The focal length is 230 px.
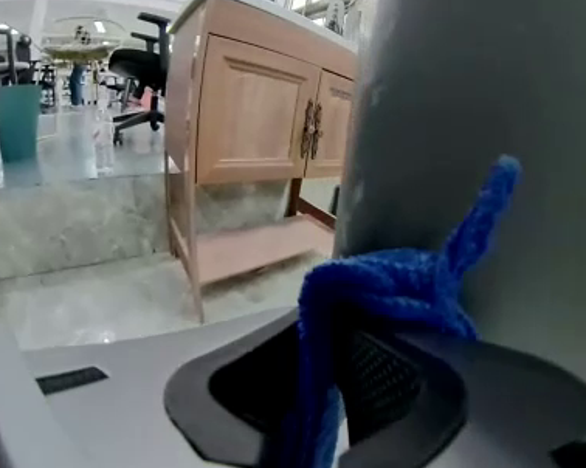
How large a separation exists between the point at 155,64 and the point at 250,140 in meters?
1.029

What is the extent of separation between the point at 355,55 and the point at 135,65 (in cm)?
115.1

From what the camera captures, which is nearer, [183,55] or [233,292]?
[183,55]

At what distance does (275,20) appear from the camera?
35.1 cm

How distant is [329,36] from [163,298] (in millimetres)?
847

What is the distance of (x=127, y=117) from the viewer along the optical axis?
1.195 m

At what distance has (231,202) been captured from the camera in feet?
3.066

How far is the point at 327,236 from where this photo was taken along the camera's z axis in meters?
0.905

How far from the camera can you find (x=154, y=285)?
2.352 feet

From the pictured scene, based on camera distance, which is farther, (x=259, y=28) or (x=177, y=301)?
(x=177, y=301)

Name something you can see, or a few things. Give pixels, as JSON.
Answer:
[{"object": "bunched cloth", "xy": [379, 287]}]

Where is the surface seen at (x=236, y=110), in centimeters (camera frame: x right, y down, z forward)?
(-11.7, -23.6, 41.9)

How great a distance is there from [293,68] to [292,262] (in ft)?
2.252

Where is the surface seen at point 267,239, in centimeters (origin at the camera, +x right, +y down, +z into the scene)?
(-8.9, 2.0, 82.9)

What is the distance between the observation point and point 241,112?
42.6cm

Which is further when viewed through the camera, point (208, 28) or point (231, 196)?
point (231, 196)

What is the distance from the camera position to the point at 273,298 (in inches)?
30.27

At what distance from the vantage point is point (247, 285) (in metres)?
0.797
